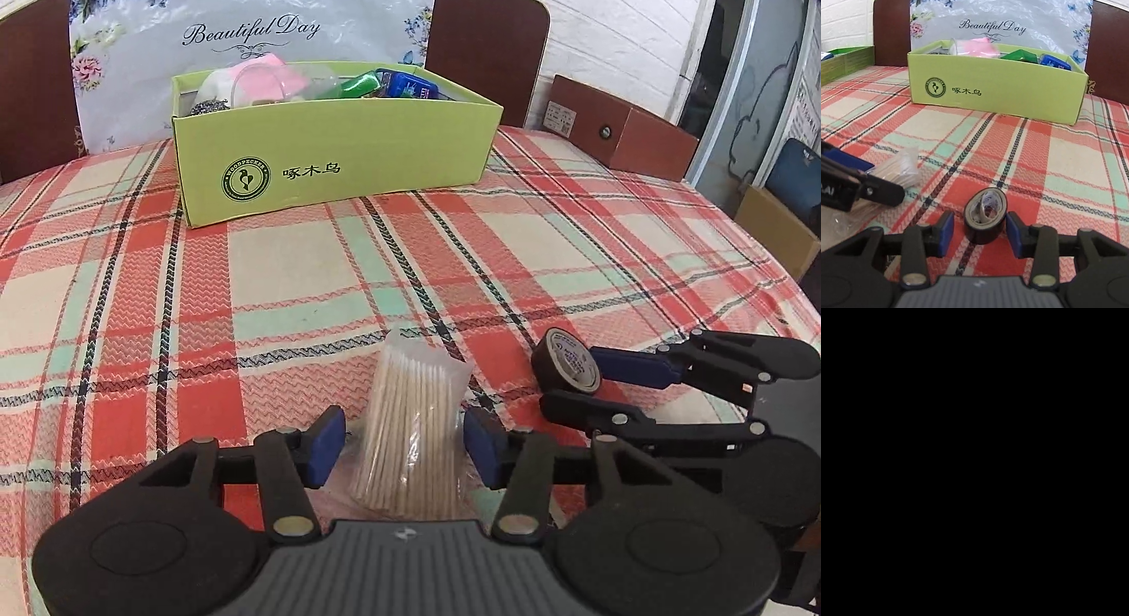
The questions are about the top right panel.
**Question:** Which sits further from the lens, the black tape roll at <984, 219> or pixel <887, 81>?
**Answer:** Pixel <887, 81>.

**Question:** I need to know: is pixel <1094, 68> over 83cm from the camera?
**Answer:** No.

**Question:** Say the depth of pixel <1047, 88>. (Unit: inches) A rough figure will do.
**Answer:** About 12in.

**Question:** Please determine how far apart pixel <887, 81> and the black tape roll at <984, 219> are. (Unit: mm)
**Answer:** About 441mm.

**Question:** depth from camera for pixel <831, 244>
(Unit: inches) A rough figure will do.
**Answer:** About 5in.

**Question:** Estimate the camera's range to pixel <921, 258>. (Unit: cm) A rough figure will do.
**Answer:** About 7cm.

